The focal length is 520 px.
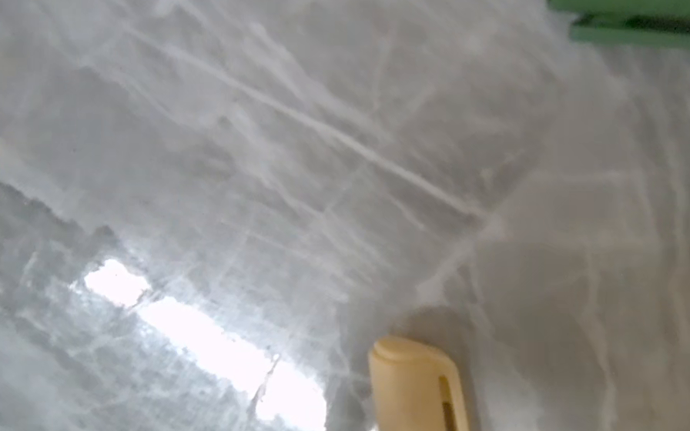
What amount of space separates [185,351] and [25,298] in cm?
3.3

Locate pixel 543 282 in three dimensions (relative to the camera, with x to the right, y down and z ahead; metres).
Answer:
(0.039, 0.012, 0.094)

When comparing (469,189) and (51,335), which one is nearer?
(469,189)

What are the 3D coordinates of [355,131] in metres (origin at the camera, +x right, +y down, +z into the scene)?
(0.003, -0.014, 0.097)

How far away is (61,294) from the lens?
4.61 inches

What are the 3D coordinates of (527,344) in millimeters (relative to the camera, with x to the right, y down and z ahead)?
(37, 24, 97)

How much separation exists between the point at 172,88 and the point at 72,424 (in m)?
0.073

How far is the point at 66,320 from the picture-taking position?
118 millimetres

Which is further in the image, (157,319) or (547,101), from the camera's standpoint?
(157,319)

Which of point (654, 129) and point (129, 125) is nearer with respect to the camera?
point (654, 129)

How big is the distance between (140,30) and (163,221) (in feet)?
0.105

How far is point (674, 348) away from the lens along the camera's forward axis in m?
0.091

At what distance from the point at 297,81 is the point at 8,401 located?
9.2 cm

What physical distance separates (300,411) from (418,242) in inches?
1.70

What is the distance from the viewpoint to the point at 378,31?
0.093 m

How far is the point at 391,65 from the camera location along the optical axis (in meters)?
0.093

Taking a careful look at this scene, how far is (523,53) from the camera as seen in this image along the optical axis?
88 mm

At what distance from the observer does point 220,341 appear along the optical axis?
11.2cm

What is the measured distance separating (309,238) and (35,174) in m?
0.053

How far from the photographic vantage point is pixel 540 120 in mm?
89

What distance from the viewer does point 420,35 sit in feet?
0.299
